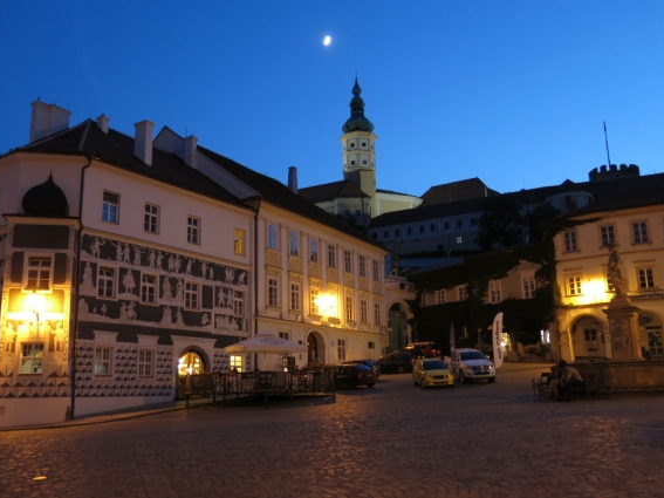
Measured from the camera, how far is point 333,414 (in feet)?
68.7

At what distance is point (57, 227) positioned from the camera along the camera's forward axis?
28.9 meters

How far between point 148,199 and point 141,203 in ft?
1.89

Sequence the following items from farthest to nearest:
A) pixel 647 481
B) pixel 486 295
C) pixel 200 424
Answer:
pixel 486 295
pixel 200 424
pixel 647 481

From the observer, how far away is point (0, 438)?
19.6 meters

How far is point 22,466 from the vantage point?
12333 mm

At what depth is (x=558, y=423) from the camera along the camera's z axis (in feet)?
51.0

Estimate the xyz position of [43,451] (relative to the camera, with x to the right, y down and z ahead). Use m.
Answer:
(-6.12, 4.31, 14.79)

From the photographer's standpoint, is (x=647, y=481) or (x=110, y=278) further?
(x=110, y=278)

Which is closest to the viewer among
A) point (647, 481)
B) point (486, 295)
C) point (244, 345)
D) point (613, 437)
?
point (647, 481)

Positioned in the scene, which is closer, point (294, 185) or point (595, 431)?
point (595, 431)

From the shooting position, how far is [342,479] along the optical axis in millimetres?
9673

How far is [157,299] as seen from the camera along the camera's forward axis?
107 ft

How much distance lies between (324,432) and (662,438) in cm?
690

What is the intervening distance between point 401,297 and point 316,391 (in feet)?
104

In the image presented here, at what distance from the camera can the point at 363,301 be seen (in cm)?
5146

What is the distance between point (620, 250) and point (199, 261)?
2967 cm

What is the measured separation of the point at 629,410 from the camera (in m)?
17.9

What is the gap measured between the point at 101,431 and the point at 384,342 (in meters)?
34.9

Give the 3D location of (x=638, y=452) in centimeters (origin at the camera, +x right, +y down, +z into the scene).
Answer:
(479, 318, 1094)

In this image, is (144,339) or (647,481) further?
(144,339)

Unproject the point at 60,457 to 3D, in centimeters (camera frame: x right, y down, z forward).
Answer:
(-528, 405, 1353)

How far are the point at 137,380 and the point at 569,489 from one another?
24973 mm
